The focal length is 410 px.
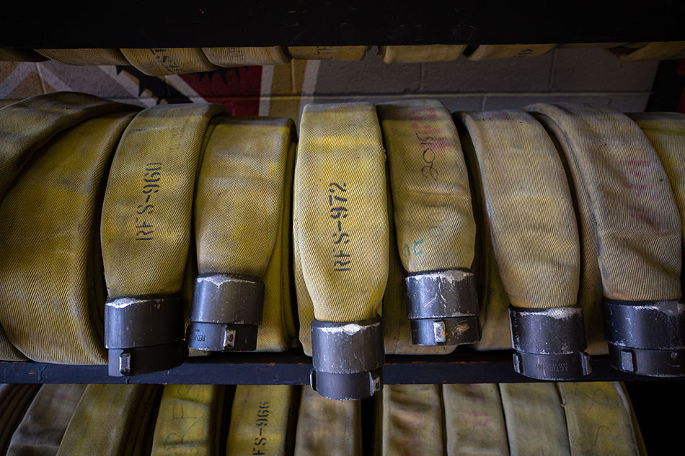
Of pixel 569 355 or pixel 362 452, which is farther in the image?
pixel 362 452

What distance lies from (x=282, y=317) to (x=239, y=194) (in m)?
0.23

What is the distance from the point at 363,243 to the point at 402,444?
594 mm

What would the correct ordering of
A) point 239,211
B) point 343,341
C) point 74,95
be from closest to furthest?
1. point 343,341
2. point 239,211
3. point 74,95

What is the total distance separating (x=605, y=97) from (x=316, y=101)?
103 centimetres

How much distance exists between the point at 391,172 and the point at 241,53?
13.6 inches

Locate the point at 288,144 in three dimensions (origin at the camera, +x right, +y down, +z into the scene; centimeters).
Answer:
(-11, -17, 83)

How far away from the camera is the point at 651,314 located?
24.5 inches

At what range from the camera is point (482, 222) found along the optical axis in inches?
29.8

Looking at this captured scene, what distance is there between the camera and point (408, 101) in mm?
900

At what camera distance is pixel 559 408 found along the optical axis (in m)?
0.99

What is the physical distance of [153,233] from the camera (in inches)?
26.5

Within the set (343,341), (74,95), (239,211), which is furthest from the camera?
(74,95)

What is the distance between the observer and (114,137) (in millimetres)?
790

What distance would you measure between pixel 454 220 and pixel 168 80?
1.20m

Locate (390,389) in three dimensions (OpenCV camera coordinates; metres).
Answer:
(0.12, 0.41, 1.06)

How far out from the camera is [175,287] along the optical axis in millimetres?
674

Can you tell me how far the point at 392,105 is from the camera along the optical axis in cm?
89

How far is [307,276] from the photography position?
0.63m

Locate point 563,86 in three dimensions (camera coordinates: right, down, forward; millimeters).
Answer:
(779, -498, 1458)

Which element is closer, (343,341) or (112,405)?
(343,341)

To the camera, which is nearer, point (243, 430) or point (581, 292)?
point (581, 292)

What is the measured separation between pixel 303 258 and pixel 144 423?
0.71m
